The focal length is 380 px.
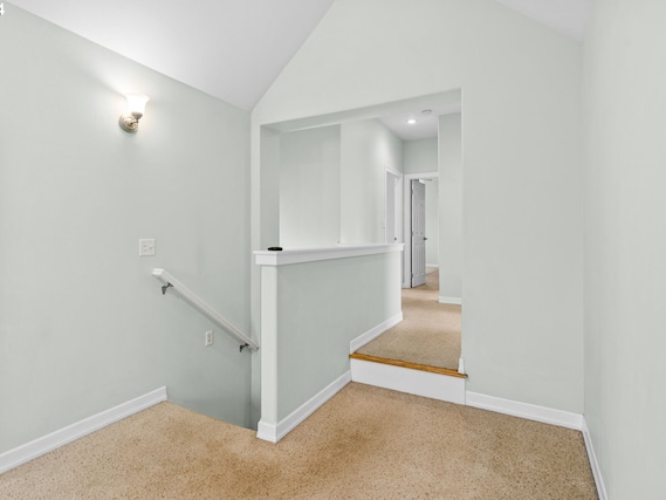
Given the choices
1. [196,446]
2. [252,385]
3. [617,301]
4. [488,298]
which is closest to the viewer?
[617,301]

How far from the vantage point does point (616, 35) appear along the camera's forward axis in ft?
4.49

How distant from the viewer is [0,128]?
191 centimetres

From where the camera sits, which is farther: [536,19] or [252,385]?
[252,385]

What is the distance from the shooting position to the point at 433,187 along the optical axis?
35.2 feet

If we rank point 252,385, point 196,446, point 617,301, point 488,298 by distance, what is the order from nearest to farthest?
point 617,301 < point 196,446 < point 488,298 < point 252,385

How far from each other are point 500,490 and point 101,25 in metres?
3.32

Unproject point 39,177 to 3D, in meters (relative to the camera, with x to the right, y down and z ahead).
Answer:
(-1.62, -0.40, 2.08)

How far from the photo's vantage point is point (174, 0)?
2.43 metres

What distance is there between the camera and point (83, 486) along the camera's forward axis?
1.80 metres

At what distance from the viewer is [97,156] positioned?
2.35m

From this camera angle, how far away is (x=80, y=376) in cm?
227

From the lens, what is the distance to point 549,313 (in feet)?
7.92

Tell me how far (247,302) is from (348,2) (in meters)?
2.72

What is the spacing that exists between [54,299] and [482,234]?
105 inches

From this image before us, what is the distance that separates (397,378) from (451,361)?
426 millimetres

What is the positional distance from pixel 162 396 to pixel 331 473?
153 cm

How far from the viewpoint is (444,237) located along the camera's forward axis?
583cm

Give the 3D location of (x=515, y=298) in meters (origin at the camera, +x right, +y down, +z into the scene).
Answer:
(1.18, 0.31, 2.50)

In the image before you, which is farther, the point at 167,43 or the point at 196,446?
the point at 167,43

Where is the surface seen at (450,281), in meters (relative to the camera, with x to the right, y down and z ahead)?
(1.70, 0.46, 5.57)

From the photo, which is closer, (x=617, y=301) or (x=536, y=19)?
(x=617, y=301)

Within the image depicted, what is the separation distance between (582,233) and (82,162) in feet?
9.96
